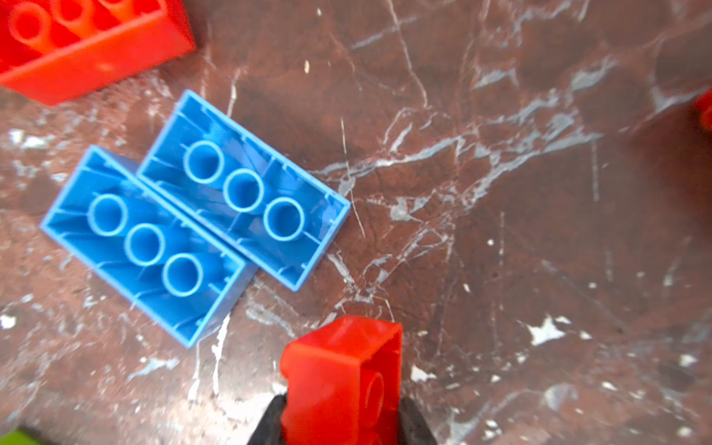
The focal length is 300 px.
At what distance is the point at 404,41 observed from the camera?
12.2 centimetres

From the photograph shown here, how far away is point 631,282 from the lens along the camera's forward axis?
0.12m

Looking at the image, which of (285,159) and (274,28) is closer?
(285,159)

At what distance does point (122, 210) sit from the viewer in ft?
0.33

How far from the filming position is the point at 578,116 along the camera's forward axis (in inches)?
4.76

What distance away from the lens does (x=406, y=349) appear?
115 millimetres

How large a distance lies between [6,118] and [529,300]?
225 mm

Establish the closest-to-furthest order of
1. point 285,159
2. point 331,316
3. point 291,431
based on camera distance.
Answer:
point 291,431
point 285,159
point 331,316

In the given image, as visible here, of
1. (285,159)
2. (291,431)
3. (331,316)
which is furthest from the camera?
(331,316)

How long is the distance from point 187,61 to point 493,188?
132 mm

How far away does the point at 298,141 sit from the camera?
119 millimetres

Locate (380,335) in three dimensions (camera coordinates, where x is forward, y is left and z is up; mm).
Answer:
(79, -6, -28)

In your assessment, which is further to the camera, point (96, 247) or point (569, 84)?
point (569, 84)

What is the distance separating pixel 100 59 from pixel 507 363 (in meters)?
0.18

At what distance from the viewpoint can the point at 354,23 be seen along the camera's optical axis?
122mm

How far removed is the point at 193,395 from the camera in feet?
0.37

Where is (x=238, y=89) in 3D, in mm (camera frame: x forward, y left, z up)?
(120, 48, 50)

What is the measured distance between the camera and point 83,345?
0.11 m

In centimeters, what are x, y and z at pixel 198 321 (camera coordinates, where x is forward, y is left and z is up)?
(9.9, 5.5, -3.2)

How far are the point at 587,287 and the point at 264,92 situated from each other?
143 mm

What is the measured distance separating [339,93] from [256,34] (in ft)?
0.13
